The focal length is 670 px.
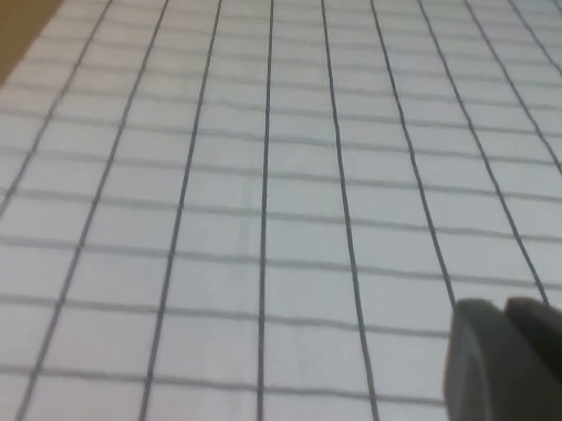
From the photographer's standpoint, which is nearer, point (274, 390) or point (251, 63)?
point (274, 390)

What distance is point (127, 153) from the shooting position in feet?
1.342

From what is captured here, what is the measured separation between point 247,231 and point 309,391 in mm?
107

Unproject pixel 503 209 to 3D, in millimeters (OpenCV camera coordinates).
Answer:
(130, -1, 402)

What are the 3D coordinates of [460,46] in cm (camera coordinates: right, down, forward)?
(15.2, -13.9, 58.1)

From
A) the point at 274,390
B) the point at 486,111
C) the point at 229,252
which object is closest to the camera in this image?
the point at 274,390

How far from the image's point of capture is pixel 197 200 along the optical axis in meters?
0.380

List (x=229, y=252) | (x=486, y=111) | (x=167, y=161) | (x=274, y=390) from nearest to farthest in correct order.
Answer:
(x=274, y=390) → (x=229, y=252) → (x=167, y=161) → (x=486, y=111)

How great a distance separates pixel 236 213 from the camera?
37.3 centimetres

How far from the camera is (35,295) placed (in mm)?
312

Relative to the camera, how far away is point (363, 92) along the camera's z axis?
500 millimetres

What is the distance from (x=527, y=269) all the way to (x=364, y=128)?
0.491ft

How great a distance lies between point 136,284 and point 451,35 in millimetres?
400

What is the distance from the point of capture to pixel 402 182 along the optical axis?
1.357 feet

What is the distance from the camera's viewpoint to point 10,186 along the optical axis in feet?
1.222

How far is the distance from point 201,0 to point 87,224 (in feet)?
1.060

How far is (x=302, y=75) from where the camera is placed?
0.511 meters

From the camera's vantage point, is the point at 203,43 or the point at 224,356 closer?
the point at 224,356

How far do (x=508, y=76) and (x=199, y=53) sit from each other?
244mm

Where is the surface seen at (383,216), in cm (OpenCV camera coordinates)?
(5.8, 0.3, 38.6)

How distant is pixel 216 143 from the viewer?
428 mm

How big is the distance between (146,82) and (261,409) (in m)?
0.283

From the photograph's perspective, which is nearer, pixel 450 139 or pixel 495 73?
pixel 450 139
